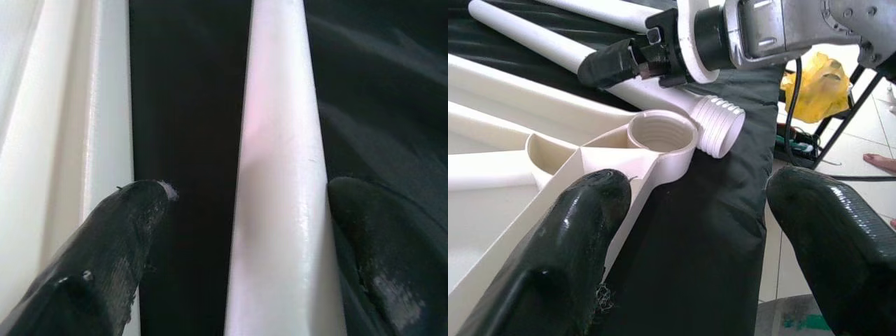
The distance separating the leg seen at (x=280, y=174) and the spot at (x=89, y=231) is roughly 6.3 cm.
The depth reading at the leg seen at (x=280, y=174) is 10.0 cm.
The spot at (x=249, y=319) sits 8.0 cm from the camera.
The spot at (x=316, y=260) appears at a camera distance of 8.2 cm.
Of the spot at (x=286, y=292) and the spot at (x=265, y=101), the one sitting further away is the spot at (x=265, y=101).
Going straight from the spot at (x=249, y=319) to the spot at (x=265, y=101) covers 8.4 cm.
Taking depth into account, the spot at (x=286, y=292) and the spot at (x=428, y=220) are 4.0 cm apart.
